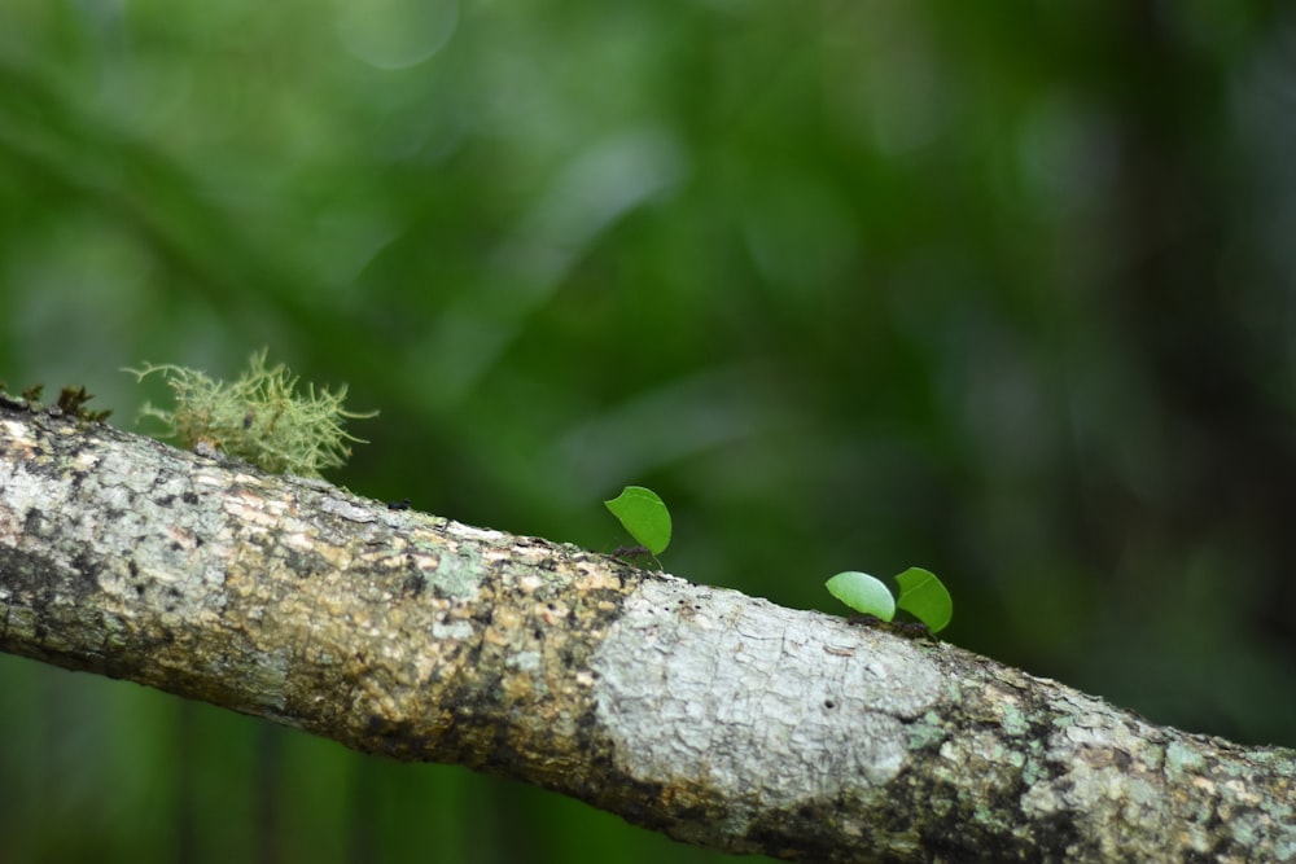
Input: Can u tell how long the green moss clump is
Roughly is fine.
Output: At full length, the green moss clump measures close to 5 cm.
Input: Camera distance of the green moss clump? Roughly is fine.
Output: The z-distance from the camera to the green moss clump is 36 cm.
